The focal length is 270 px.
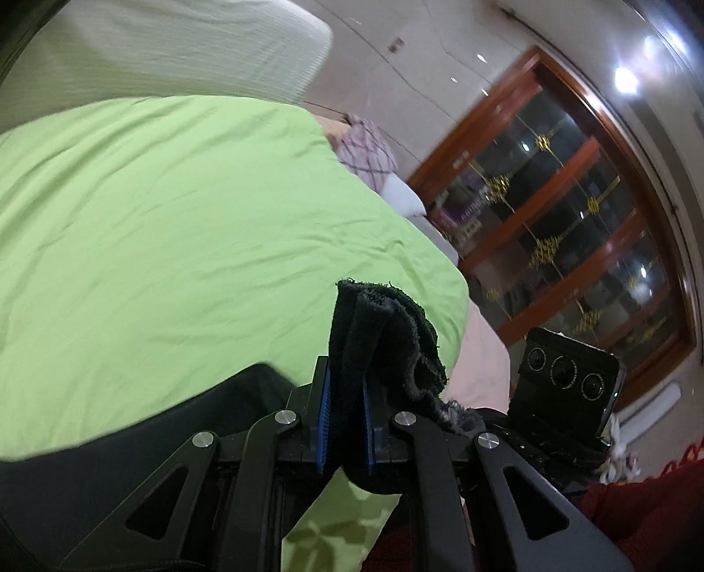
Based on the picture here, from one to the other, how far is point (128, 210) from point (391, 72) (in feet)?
5.13

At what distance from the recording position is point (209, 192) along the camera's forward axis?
12.21 inches

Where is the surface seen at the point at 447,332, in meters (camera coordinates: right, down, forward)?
(0.174, 0.064, 0.443)

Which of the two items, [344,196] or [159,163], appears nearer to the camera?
[159,163]

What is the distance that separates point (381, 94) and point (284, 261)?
1486 millimetres

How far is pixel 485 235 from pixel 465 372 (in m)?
1.40

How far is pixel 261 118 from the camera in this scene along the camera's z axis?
1.608 feet

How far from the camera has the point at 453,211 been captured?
2.17 m

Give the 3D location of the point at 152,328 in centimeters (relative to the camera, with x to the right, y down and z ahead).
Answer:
(-16.8, 2.9, 19.0)

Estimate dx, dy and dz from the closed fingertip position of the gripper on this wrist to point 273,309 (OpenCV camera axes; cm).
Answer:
(-7.7, -2.0, 14.6)

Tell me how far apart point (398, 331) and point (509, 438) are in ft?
0.32

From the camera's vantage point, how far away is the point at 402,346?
10.3 cm

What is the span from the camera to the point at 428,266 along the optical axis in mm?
551

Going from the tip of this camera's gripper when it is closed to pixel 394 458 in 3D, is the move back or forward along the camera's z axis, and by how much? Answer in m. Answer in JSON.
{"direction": "back", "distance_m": 0.063}

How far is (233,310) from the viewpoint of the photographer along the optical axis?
0.812 feet

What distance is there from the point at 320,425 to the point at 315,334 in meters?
0.21

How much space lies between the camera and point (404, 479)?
0.225 ft

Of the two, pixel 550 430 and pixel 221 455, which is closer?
pixel 221 455

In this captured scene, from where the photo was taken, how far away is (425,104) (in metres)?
1.45

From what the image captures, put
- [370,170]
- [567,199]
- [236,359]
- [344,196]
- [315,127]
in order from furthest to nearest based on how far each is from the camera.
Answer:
[567,199] > [370,170] > [315,127] > [344,196] > [236,359]

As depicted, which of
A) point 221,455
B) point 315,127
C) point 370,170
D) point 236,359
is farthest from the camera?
point 370,170

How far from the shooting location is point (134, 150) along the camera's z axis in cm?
25.6

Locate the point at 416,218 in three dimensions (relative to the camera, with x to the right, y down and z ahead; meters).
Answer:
(0.428, -0.469, 1.587)

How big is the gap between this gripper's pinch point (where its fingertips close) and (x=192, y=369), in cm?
14.8

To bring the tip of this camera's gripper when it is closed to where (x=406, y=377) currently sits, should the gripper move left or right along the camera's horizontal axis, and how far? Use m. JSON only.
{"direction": "right", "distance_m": 0.024}

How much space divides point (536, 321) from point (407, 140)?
1.78 meters

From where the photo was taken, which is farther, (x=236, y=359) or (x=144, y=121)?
(x=144, y=121)
